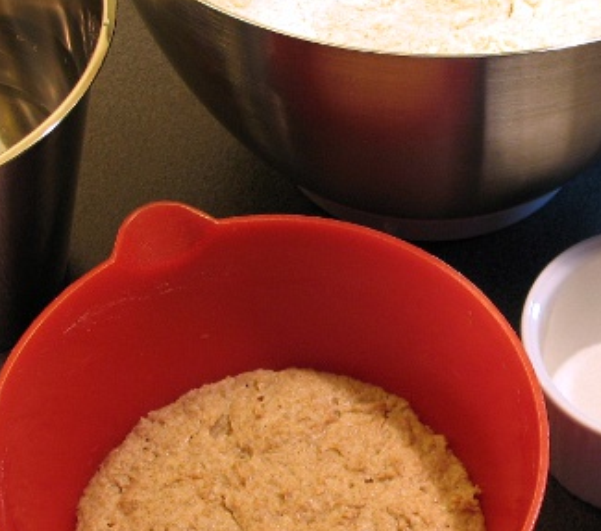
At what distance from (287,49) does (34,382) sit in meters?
0.21

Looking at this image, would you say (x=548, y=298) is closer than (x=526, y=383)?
No

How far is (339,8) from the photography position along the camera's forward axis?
73cm

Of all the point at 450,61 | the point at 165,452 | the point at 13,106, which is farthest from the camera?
the point at 13,106

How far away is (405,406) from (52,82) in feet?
1.08

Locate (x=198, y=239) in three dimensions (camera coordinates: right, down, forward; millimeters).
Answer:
(-55, -14, 615)

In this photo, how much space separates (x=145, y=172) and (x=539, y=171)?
31cm

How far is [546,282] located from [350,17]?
0.71ft

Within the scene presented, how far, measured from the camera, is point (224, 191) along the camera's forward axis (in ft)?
2.61

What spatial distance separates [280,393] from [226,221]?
0.35ft

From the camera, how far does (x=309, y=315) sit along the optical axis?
65 centimetres

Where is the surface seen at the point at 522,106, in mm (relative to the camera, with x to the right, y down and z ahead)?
(110, -79, 566)

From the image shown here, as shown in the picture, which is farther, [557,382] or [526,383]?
[557,382]

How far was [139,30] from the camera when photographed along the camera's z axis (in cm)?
91

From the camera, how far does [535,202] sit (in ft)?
2.46

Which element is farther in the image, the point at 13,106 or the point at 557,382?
the point at 13,106

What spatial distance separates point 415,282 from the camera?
0.60 m

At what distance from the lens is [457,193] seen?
25.2 inches

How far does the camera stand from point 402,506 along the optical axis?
0.60 metres

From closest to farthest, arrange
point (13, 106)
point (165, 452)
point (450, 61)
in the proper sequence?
1. point (450, 61)
2. point (165, 452)
3. point (13, 106)

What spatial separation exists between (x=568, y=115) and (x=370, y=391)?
0.63ft

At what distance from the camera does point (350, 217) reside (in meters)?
0.74

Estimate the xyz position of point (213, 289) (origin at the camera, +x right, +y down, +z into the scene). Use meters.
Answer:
(-0.05, 0.01, 0.64)
